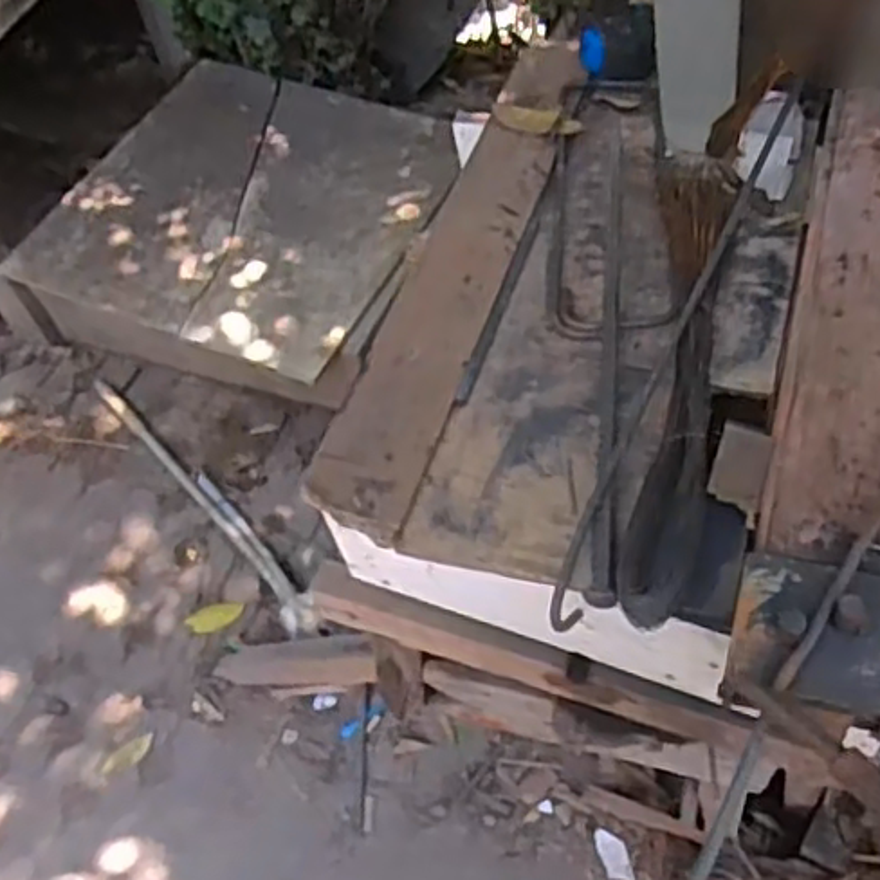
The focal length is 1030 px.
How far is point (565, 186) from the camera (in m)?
0.92
